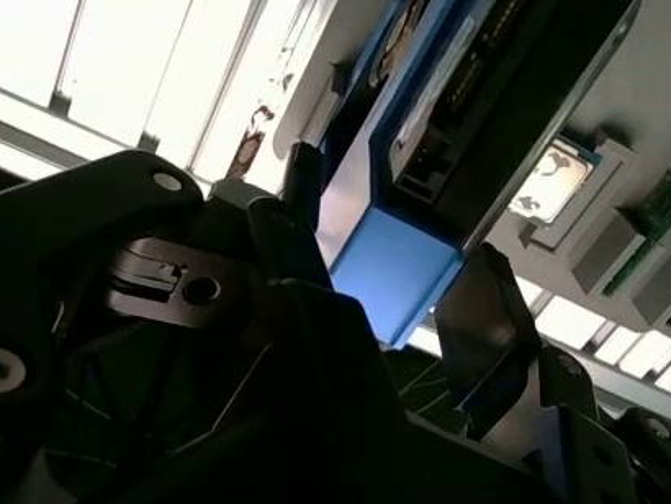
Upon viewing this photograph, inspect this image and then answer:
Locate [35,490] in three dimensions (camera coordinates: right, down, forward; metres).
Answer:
(-0.031, 0.025, 0.066)

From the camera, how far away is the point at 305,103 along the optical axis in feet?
0.88

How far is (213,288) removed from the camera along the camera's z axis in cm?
10.6

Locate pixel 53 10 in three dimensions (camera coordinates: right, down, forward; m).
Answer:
(-0.112, -0.096, 0.259)

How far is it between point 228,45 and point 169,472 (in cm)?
22.5

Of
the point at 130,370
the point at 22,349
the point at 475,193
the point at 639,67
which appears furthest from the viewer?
the point at 130,370

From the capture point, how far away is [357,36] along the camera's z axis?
256 mm

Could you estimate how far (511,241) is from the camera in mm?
290

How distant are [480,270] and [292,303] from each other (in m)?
0.07

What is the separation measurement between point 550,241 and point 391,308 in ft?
0.57

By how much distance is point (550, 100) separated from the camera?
0.12m

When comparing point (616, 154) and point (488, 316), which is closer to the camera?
point (488, 316)

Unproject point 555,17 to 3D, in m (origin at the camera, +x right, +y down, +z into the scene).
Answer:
(0.037, -0.039, 0.109)

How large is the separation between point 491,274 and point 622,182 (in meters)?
0.16

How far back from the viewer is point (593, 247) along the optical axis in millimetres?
289

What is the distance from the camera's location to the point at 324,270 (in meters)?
0.11

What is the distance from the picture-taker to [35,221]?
0.09m

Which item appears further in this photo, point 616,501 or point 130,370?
point 130,370

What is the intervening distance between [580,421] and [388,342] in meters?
0.05

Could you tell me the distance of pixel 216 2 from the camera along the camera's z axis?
0.843 ft

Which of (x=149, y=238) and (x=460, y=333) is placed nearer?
(x=149, y=238)

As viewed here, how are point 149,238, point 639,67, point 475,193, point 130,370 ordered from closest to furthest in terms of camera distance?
1. point 149,238
2. point 475,193
3. point 639,67
4. point 130,370

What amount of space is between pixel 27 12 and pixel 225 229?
8.02 inches
